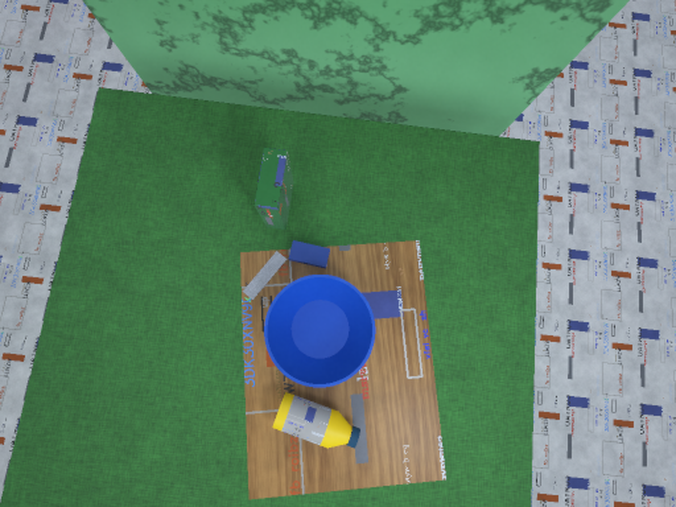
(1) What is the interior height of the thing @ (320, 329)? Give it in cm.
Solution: 5.4
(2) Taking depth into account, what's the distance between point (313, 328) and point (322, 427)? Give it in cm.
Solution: 15.5
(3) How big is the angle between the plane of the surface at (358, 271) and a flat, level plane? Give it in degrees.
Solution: 0
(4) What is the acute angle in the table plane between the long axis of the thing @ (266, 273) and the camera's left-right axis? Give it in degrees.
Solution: 51
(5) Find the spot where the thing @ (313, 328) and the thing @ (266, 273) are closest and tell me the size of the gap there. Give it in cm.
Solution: 5.7
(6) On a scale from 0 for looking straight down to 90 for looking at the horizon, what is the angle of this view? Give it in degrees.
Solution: 10
